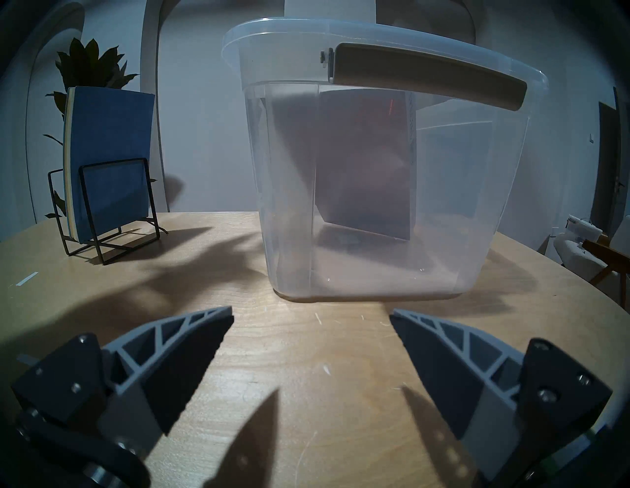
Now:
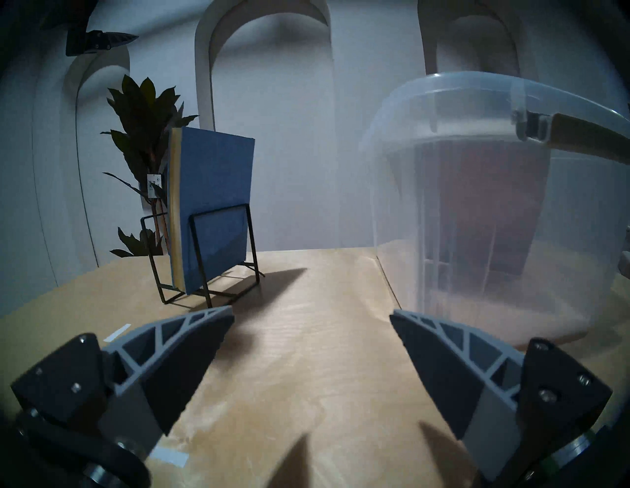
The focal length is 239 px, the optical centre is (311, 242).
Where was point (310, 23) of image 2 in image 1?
out of view
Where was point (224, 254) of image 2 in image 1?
[120, 207]
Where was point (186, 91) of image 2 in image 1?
[131, 51]
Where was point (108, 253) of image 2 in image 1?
[47, 219]
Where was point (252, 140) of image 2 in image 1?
[152, 95]
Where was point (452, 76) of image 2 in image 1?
[257, 23]
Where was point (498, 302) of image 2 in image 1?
[330, 248]
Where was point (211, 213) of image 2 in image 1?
[102, 165]
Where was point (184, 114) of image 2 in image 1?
[126, 73]
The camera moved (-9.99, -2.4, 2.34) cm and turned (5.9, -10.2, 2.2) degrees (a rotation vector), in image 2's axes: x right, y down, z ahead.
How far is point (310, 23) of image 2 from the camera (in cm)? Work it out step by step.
In image 1: out of view, so can't triangulate
Estimated depth ≈ 129.0 cm
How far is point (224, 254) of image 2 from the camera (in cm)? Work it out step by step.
In image 1: (120, 207)
Lens distortion: too large to triangulate
Estimated depth ≈ 37.1 cm
